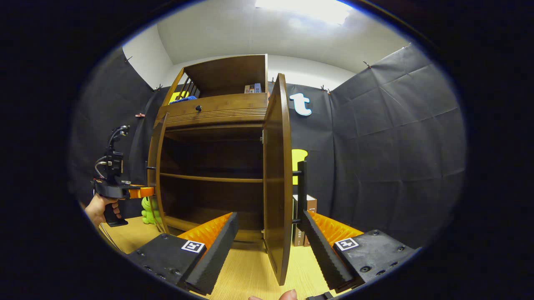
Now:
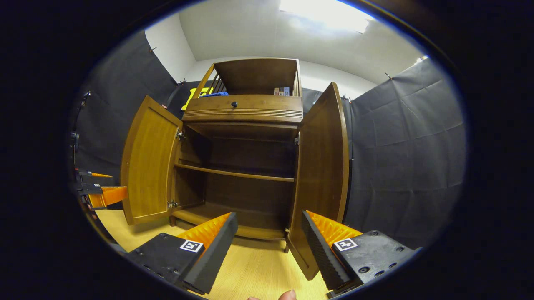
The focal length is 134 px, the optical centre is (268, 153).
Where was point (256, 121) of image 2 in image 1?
[220, 123]
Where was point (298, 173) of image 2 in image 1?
[264, 173]
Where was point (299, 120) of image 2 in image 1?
[263, 117]
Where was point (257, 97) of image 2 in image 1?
[221, 98]
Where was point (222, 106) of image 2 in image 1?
[188, 111]
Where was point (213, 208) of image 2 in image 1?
[195, 213]
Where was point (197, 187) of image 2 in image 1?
[179, 193]
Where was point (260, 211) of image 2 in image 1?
[243, 211]
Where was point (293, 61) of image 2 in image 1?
[262, 56]
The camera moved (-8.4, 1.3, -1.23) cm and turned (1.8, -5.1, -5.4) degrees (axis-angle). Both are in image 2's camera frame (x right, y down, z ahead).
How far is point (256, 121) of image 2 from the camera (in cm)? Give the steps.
Same point in image 1: (220, 123)
Lens distortion: too large to triangulate
Depth ≈ 52.6 cm
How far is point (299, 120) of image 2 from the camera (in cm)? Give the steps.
Same point in image 1: (263, 117)
Lens distortion: too large to triangulate
Depth ≈ 50.8 cm
